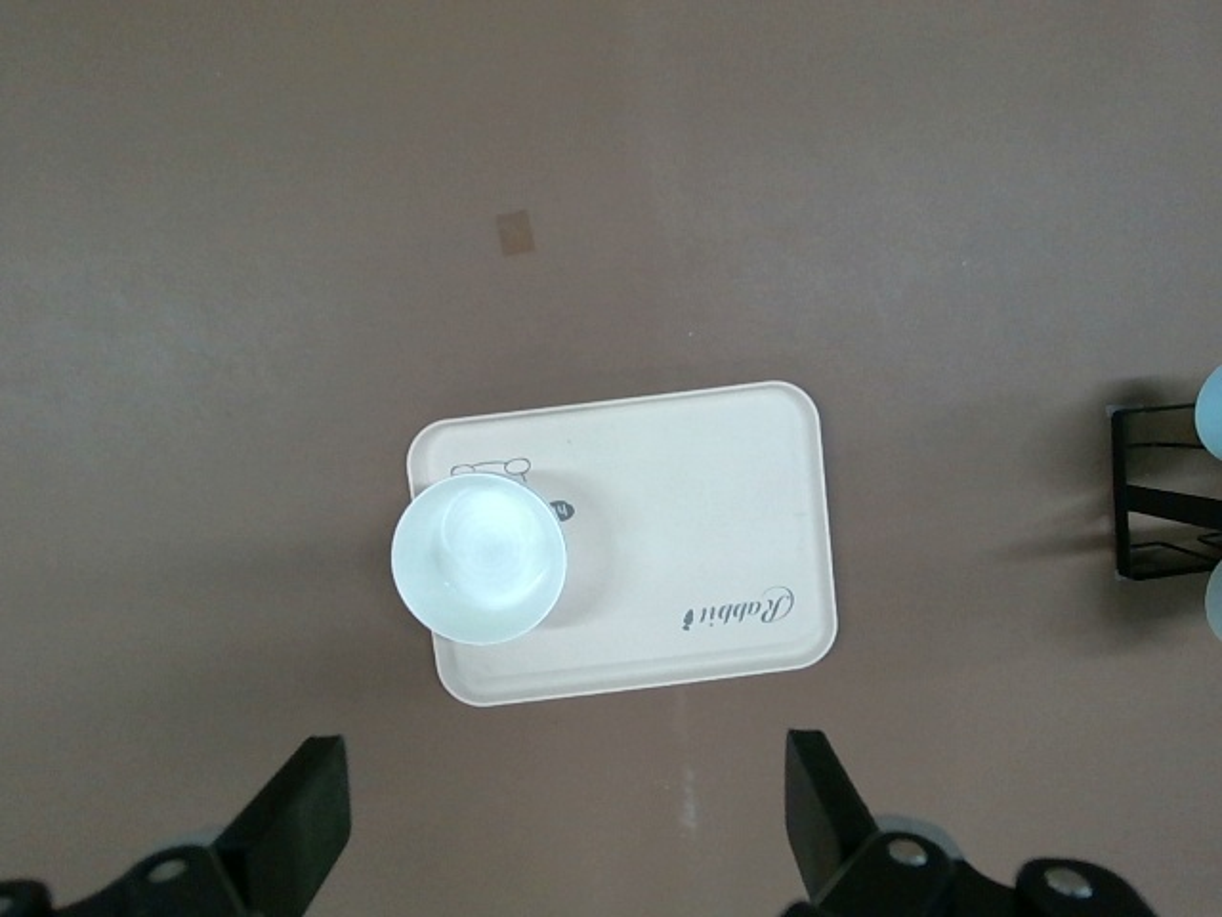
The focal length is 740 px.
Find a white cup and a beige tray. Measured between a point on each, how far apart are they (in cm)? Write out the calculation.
White cup: at (480, 560), depth ≈ 54.2 cm
Beige tray: at (707, 499), depth ≈ 55.5 cm
Difference across the image ≈ 17.3 cm
Depth difference = 55.5 - 54.2 = 1.3 cm
Total distance = √(difference across the image² + depth difference²) = √(17.3² + 1.3²) = 17.3 cm
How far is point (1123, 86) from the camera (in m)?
0.530
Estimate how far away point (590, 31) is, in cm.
52.0
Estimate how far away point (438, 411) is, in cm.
54.7
